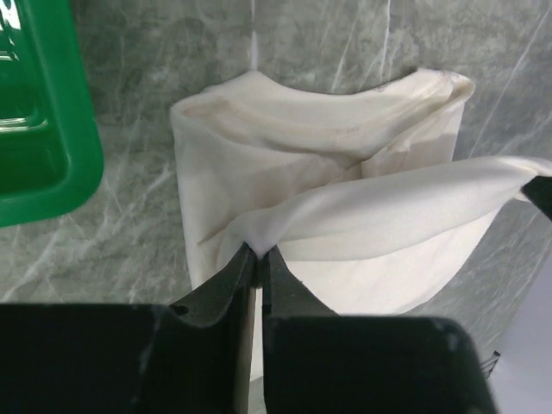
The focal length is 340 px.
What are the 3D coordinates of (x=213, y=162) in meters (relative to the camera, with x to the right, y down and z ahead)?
(-0.036, -0.027, 0.197)

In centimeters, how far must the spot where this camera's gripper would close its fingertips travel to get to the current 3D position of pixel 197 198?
7.0

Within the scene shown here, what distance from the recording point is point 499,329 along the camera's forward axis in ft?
2.183

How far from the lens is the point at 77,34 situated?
14.3cm

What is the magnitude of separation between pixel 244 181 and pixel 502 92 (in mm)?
274

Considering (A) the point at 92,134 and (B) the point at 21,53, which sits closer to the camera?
(A) the point at 92,134

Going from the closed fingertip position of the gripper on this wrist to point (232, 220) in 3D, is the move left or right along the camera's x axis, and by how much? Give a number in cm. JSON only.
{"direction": "left", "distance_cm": 2.1}

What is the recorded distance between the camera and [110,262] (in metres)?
0.196

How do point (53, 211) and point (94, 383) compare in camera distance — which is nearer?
point (94, 383)

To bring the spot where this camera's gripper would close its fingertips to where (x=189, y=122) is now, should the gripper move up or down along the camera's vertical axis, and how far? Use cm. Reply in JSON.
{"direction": "up", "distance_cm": 6.3}

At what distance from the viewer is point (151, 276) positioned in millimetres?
214

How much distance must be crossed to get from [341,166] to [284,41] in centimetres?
9.6

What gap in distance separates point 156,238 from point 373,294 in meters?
0.216

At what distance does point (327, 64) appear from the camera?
210mm

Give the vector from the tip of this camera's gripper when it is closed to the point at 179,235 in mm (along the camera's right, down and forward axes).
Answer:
(-53, -2, 62)

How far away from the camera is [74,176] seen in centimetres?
11.0

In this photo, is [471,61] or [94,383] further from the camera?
[471,61]

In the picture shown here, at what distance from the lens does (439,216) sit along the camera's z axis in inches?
8.37

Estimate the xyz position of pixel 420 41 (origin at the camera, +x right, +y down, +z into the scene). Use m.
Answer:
(0.104, -0.120, 0.240)

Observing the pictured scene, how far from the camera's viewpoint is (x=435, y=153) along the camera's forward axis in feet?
0.919

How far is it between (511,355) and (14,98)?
0.924 metres

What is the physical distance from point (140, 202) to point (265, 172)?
0.077 metres

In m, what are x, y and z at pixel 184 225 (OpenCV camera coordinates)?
(-0.056, 0.010, 0.208)

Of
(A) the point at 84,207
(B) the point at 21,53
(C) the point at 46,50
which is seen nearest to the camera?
(C) the point at 46,50

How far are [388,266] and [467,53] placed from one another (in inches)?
7.48

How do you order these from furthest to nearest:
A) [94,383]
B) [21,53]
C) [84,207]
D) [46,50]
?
[84,207], [21,53], [46,50], [94,383]

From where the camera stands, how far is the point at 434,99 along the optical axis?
26.1cm
